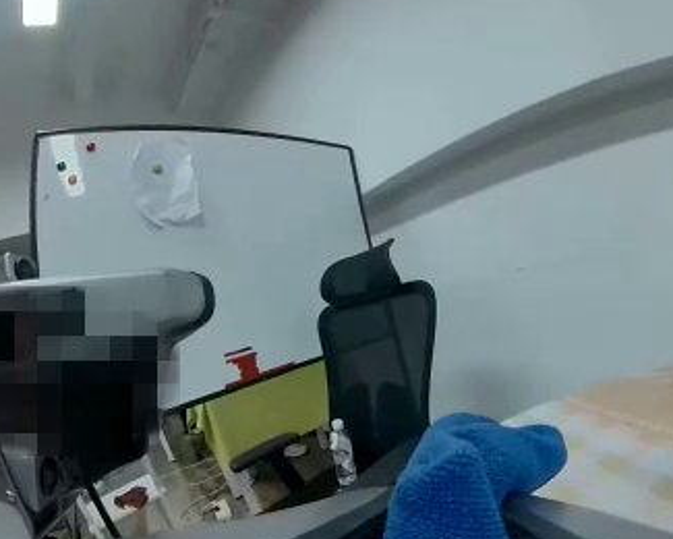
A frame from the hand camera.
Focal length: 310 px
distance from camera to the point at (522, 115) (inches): 34.5
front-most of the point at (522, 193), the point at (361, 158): point at (522, 193)
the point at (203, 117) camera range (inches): 125.0
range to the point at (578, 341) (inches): 32.9
